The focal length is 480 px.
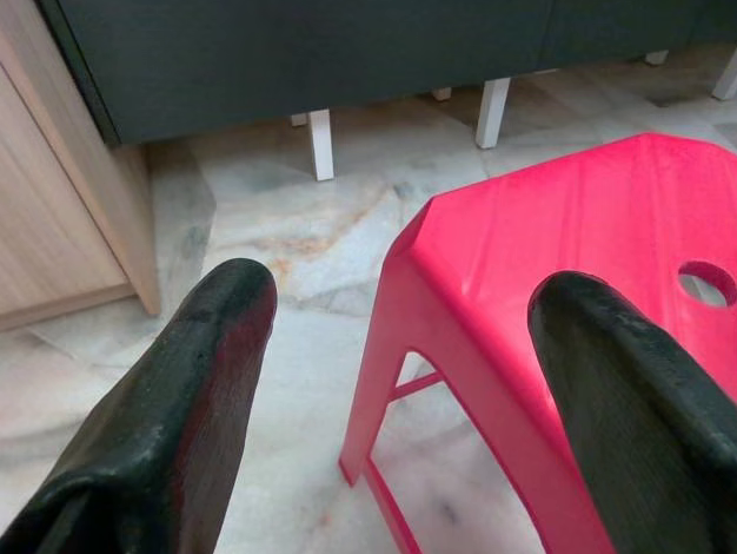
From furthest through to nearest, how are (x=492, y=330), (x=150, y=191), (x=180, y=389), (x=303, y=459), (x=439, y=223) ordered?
(x=150, y=191)
(x=303, y=459)
(x=439, y=223)
(x=492, y=330)
(x=180, y=389)

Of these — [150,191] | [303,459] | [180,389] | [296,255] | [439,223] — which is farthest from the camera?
[150,191]

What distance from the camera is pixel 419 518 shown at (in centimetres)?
59.3

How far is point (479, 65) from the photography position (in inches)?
34.33

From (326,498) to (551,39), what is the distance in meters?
0.878

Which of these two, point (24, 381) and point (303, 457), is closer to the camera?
point (303, 457)

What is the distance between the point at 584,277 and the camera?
0.304 feet

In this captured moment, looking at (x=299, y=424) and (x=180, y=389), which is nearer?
(x=180, y=389)

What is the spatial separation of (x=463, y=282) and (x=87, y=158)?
59.3cm

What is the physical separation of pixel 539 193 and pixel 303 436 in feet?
1.624

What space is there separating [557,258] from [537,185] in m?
0.070

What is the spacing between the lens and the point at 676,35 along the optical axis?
3.179ft

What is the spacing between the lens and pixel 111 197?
0.695 m

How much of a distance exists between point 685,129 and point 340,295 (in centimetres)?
100.7

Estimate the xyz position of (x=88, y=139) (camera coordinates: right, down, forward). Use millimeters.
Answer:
(-393, -193, 661)

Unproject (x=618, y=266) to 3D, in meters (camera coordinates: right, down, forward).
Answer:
(0.138, -0.006, 0.259)

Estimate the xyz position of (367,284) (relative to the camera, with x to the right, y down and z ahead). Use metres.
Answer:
(0.000, 0.014, 0.850)

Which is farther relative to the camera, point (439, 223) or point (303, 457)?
point (303, 457)

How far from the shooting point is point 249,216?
3.192 feet

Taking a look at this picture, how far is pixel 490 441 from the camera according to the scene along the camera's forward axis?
9.31 inches

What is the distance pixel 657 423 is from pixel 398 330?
10.08 inches

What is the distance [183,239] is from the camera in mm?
924

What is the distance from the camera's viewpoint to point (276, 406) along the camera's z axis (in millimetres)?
693
